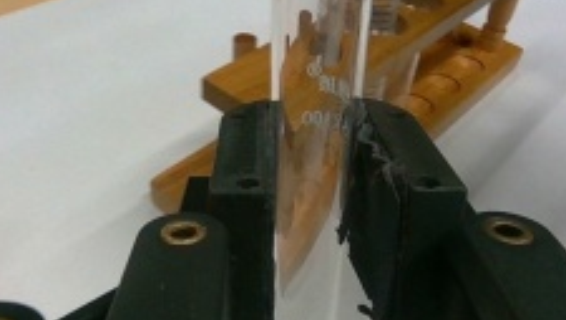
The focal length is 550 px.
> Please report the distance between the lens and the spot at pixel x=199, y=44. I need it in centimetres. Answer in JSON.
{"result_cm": 34.2}
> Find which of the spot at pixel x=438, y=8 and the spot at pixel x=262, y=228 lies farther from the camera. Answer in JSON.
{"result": "spot at pixel x=438, y=8"}
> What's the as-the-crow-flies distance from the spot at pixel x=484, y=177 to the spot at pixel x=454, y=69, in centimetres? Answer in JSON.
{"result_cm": 7.5}
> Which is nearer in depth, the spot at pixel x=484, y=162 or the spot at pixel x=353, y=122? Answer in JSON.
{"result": "spot at pixel x=353, y=122"}
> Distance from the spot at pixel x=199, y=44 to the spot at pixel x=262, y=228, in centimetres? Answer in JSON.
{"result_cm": 28.3}
